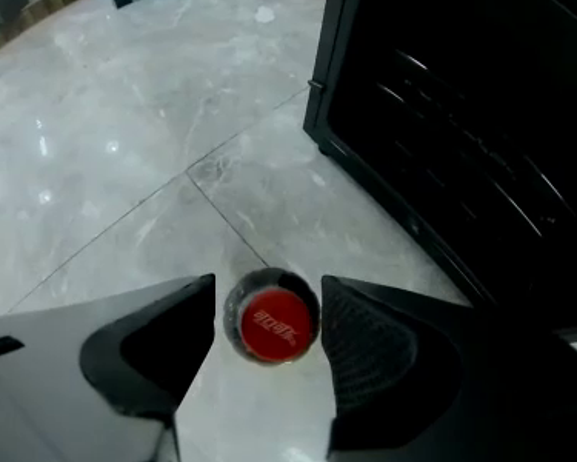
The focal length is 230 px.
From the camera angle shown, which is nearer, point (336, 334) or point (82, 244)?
point (336, 334)

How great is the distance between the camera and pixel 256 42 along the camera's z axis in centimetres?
38.3

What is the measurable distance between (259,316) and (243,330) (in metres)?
0.010

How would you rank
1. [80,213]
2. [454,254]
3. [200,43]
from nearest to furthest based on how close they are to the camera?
[454,254] → [80,213] → [200,43]

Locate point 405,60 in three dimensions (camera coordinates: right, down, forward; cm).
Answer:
(11.1, -14.4, 16.1)

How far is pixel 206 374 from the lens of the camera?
22.4 cm

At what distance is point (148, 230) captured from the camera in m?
0.257

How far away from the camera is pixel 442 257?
0.238 meters

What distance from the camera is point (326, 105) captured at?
0.721 ft

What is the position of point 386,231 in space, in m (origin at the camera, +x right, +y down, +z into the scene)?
(0.120, 0.004, 0.280)

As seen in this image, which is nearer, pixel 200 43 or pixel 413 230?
pixel 413 230

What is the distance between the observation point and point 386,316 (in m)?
0.080

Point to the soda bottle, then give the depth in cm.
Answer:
(277, 324), 11.3 cm

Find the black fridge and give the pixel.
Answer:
(513, 10)

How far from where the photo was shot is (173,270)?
248 mm

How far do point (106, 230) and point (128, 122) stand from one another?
7.30 inches

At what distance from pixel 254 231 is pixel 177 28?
1.829ft

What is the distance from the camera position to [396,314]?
0.257 ft

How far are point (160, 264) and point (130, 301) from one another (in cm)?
19.2
